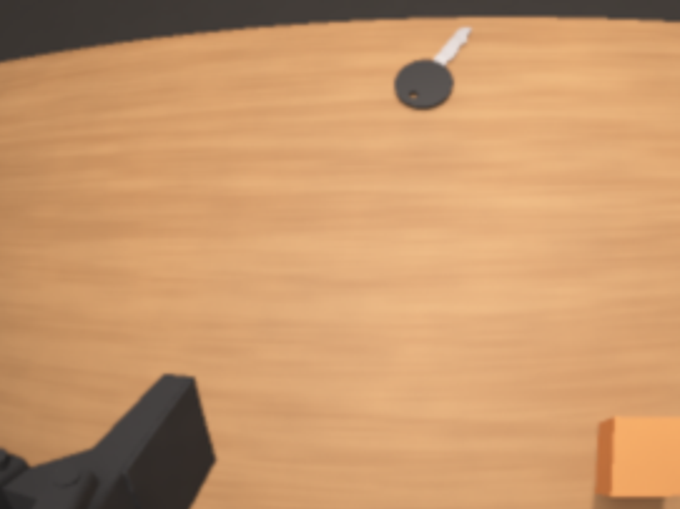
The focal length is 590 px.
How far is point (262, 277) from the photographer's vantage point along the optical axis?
0.249 meters

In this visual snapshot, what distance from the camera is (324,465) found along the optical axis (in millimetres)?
217

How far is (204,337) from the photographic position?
0.805 feet

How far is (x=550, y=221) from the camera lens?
0.759ft

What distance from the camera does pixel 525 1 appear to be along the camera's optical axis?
1322 millimetres

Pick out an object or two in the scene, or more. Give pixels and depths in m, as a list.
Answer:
- block (643, 457): 0.168 m
- key (430, 76): 0.265 m

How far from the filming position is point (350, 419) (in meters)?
0.221

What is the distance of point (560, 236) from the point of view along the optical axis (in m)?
0.228

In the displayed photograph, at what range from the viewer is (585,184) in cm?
23.4

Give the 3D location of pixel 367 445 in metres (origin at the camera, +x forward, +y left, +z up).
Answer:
(0.216, -0.008, -0.072)
